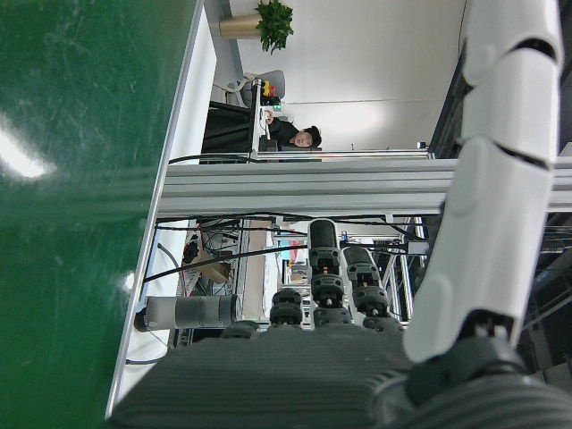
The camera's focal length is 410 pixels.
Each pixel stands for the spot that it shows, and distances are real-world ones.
The distance separating the spot at pixel 535,235 and the spot at pixel 124,259 is roughly 10.0 inches.
Looking at the spot at pixel 326,231 and the spot at pixel 435,366, the camera sits closer to the spot at pixel 435,366.
From the viewpoint of this photo, the spot at pixel 138,18 is 11.6 inches away.
Of the two, the spot at pixel 124,259 and the spot at pixel 431,383, the farther is the spot at pixel 124,259.
Between the spot at pixel 33,79 and the spot at pixel 535,235, the greater distance from the camera belongs to the spot at pixel 33,79.
